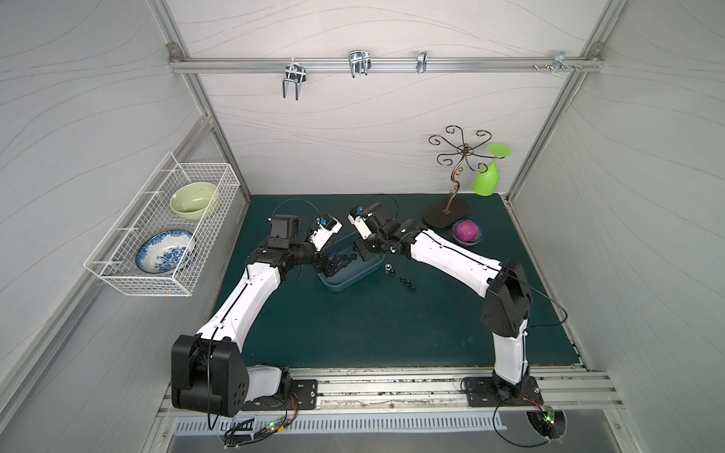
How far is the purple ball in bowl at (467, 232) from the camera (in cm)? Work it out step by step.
Edge pixels: (456, 220), (478, 243)
Physical size ≈ 11.8 cm
Size in pixels = √((478 − 456)² + (243 − 220)²) = 32 px
Focal length ≈ 280 px
Depth = focal length × physical size / size in pixels = 280 × 11.8 / 32 = 103.2 cm
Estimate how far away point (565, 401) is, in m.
0.749
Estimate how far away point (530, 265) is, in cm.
103.4
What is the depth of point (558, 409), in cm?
73.6
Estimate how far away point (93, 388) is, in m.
0.562
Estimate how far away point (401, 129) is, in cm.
99.8
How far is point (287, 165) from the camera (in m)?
1.137
